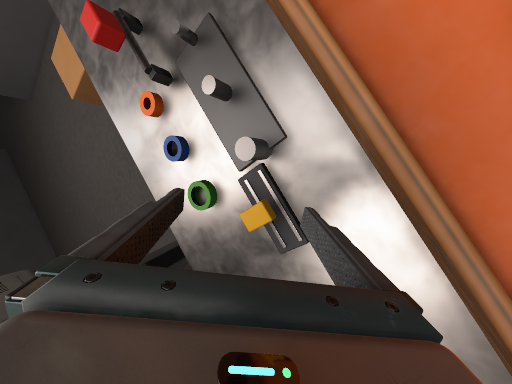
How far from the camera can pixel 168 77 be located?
394 millimetres

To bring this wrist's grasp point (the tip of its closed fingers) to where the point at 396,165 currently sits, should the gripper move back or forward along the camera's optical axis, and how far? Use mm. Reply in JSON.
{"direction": "back", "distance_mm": 83}

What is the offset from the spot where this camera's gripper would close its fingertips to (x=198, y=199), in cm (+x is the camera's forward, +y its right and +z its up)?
(23.1, -12.0, 0.0)

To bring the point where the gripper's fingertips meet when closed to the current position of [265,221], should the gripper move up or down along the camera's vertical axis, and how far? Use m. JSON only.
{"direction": "down", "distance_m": 0.028}

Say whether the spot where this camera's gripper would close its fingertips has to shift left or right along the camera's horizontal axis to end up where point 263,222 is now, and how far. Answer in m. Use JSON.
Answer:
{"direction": "right", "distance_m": 0.024}

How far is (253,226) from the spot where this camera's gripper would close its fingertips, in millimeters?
108

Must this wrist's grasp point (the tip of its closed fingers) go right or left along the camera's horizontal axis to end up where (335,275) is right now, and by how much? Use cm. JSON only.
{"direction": "right", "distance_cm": 6.7}

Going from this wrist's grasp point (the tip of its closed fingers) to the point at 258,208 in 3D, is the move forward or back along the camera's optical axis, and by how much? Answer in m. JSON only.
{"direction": "forward", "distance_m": 0.091}

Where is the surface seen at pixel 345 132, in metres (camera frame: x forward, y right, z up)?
(0.282, 0.132, 0.088)

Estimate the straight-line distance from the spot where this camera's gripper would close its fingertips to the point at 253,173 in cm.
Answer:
14.5

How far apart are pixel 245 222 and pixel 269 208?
4.7cm

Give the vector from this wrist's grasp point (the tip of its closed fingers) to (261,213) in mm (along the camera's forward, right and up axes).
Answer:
(90, 21, -16)

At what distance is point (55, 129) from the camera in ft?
8.469

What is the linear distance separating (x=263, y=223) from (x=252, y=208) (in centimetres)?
2.9

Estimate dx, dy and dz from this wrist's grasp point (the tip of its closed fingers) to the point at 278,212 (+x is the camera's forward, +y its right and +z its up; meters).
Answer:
(0.127, 0.051, -0.018)

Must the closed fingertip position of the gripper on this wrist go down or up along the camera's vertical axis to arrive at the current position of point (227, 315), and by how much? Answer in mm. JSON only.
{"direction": "down", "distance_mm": 20}

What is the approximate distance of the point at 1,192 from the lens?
3326mm

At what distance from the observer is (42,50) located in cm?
232.8

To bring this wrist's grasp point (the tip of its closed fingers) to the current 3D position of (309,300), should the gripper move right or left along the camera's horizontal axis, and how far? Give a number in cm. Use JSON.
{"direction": "right", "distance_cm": 3.1}

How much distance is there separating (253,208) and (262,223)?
0.027 m
